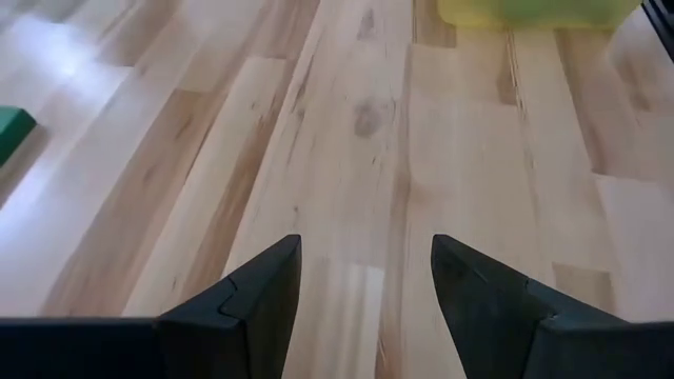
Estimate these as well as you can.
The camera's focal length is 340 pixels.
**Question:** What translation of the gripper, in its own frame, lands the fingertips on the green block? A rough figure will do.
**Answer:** 0.23 meters left / 0.02 meters up / 0.13 meters forward

